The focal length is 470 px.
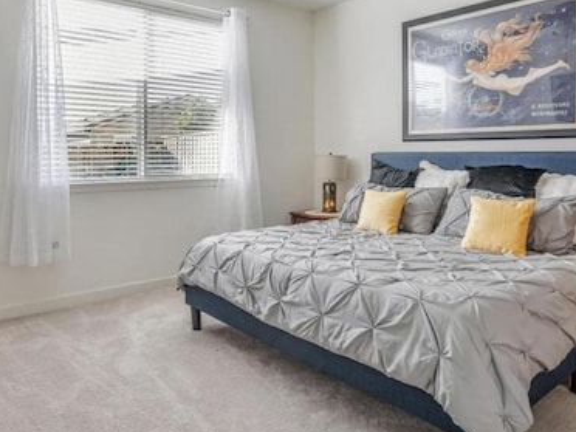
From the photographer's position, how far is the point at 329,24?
15.9ft

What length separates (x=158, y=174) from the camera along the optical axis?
3946 millimetres

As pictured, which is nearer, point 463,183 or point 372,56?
point 463,183

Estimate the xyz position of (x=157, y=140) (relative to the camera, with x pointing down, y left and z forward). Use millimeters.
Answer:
(-657, 1132, 3892)

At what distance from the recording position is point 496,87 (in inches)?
144

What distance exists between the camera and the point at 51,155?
3156mm

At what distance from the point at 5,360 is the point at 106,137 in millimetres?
1759

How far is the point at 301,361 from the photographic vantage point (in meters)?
2.57

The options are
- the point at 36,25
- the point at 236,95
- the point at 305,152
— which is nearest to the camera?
the point at 36,25

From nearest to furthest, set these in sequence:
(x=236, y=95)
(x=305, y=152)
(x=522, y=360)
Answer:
(x=522, y=360) < (x=236, y=95) < (x=305, y=152)

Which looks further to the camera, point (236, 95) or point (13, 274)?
point (236, 95)

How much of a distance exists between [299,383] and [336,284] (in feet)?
2.13

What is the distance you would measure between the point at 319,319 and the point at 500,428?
2.56 ft

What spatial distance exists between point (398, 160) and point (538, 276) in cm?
217

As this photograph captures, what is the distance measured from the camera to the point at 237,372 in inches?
100

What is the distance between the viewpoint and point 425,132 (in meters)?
4.12

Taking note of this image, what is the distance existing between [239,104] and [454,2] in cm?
199

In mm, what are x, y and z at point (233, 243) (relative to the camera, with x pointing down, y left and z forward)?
(164, 344, 2863)

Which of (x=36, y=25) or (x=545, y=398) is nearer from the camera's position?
(x=545, y=398)

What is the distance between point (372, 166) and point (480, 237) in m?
1.69

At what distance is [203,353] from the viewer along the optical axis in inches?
109

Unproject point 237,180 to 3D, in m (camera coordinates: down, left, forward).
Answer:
(-0.34, 0.48, 4.28)

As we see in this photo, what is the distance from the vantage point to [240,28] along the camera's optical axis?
4180 mm
